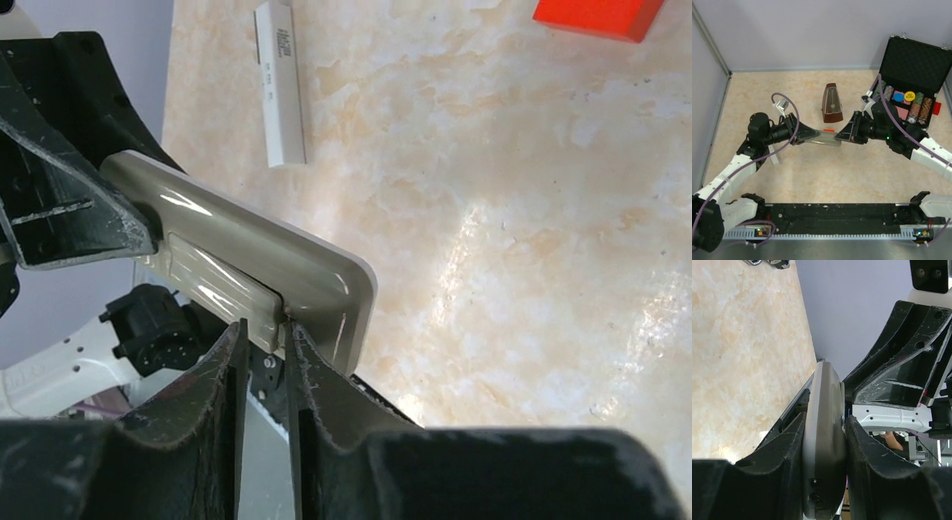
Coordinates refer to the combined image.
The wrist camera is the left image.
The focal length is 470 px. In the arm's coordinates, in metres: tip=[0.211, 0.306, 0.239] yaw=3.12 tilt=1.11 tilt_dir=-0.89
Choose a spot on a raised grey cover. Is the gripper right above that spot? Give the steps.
Raised grey cover: at (214, 281)
Spot straight below the gripper: (557, 271)
Gap right in the picture: about -0.026 m
Gap up in the picture: about 0.011 m (measured parallel to the ground, though from here the point appears below the landing spot)
Picture right, in the arm's axes = (cos(yaw), sin(yaw)) = (cos(3.12), sin(3.12)) = (-1.000, 0.022)
Picture up, in the arm's axes = (-sin(yaw), cos(yaw)) = (-0.022, -1.000)
Move = gap right * picture right + gap up * picture up = -0.026 * (-1.000, 0.022) + 0.011 * (-0.022, -1.000) = (0.026, -0.012) m
Goal = tip + move = (0.211, 0.306) + (0.026, -0.012) = (0.237, 0.294) m
Length of the move = sqrt(0.026^2 + (-0.012)^2) = 0.029 m
Lined up (within 0.02 m)? 0.029 >= 0.02, so no
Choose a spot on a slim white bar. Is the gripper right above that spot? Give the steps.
Slim white bar: at (284, 87)
Spot straight below the gripper: (557, 271)
Gap right in the picture: about -0.238 m
Gap up in the picture: about 0.150 m
Picture right, in the arm's axes = (cos(yaw), sin(yaw)) = (cos(3.12), sin(3.12)) = (-1.000, 0.022)
Picture up, in the arm's axes = (-sin(yaw), cos(yaw)) = (-0.022, -1.000)
Move = gap right * picture right + gap up * picture up = -0.238 * (-1.000, 0.022) + 0.150 * (-0.022, -1.000) = (0.235, -0.155) m
Goal = tip + move = (0.211, 0.306) + (0.235, -0.155) = (0.446, 0.151) m
Length of the move = sqrt(0.235^2 + (-0.155)^2) = 0.282 m
Lined up (within 0.02 m)? 0.282 >= 0.02, so no
